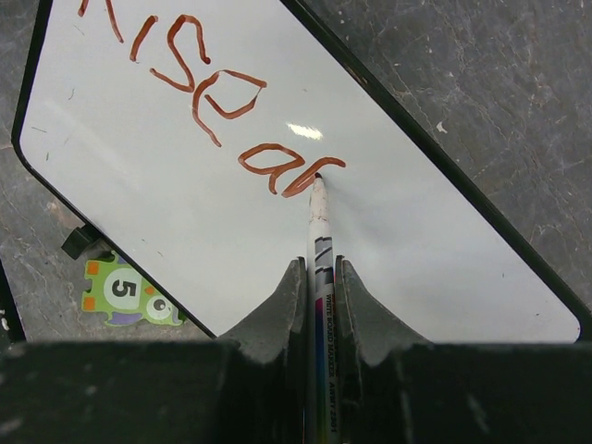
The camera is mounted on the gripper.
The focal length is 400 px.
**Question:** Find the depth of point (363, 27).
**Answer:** 0.322 metres

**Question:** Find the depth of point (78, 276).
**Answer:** 0.306 metres

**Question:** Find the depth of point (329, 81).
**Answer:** 0.161 metres

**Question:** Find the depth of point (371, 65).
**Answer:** 0.322 metres

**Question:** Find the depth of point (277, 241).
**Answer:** 0.218 metres

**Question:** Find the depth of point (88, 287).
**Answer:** 0.306 metres

